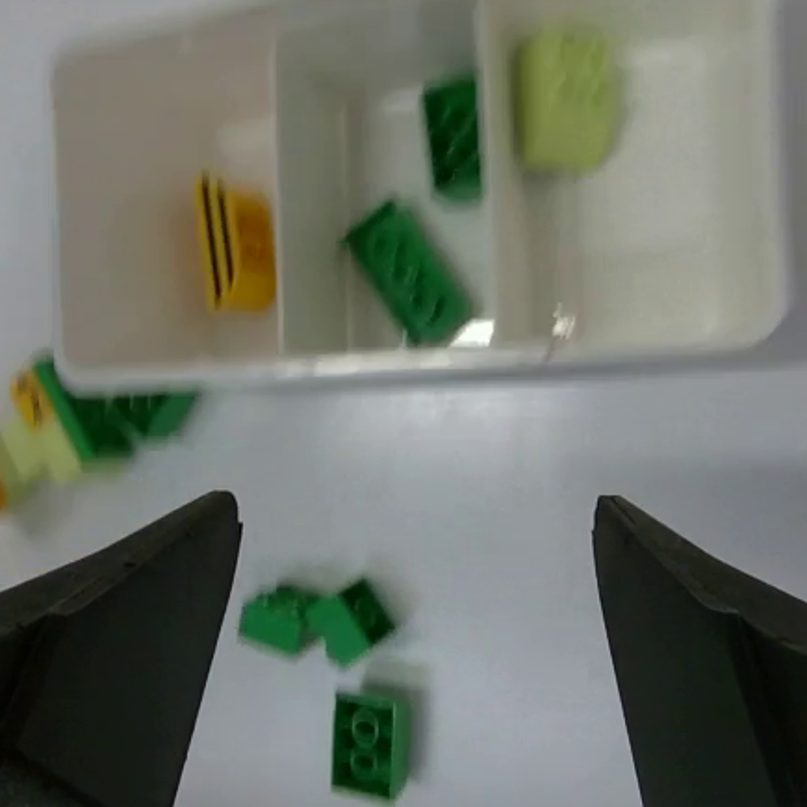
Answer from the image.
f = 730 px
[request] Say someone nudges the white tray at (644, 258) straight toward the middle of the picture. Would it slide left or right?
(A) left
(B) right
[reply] A
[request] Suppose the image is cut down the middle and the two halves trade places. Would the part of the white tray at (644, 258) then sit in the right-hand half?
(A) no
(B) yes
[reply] A
